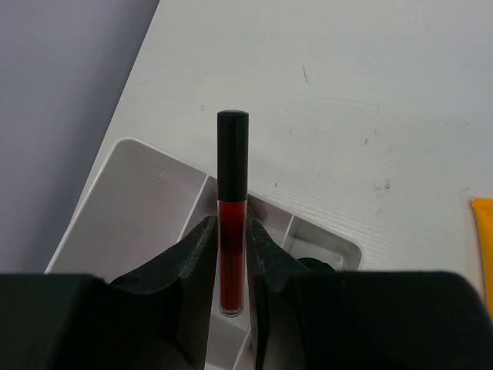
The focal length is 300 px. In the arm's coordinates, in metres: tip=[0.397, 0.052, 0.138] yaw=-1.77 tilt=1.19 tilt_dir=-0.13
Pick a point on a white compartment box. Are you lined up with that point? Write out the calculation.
White compartment box: at (139, 193)
Going straight down, the gripper lands at: (232, 223)
Gap right in the picture ≈ -0.064 m
Gap up in the picture ≈ 0.025 m
Picture right, in the arm's axes = (cos(yaw), sin(yaw)) = (cos(-1.77), sin(-1.77)) = (-0.198, -0.980)
Picture up, in the arm's axes = (-sin(yaw), cos(yaw)) = (0.980, -0.198)
Move = gap right × picture right + gap up × picture up = -0.064 × (-0.198, -0.980) + 0.025 × (0.980, -0.198) = (0.037, 0.058) m
Target = tip + move = (0.397, 0.052) + (0.037, 0.058) = (0.434, 0.110) m
Distance to move = √(0.037² + 0.058²) = 0.069 m
Lined up (within 0.02 m)? 0.069 ≥ 0.02, so no
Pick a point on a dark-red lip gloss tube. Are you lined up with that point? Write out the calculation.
Dark-red lip gloss tube: at (231, 177)
Going straight down, the gripper lands at: (232, 223)
Gap right in the picture ≈ 0.005 m
Gap up in the picture ≈ 0.014 m
Picture right, in the arm's axes = (cos(yaw), sin(yaw)) = (cos(-1.77), sin(-1.77)) = (-0.198, -0.980)
Picture up, in the arm's axes = (-sin(yaw), cos(yaw)) = (0.980, -0.198)
Move = gap right × picture right + gap up × picture up = 0.005 × (-0.198, -0.980) + 0.014 × (0.980, -0.198) = (0.013, -0.008) m
Target = tip + move = (0.397, 0.052) + (0.013, -0.008) = (0.410, 0.044) m
Distance to move = √(0.013² + (-0.008)²) = 0.015 m
Lined up (within 0.02 m)? 0.015 < 0.02, so yes
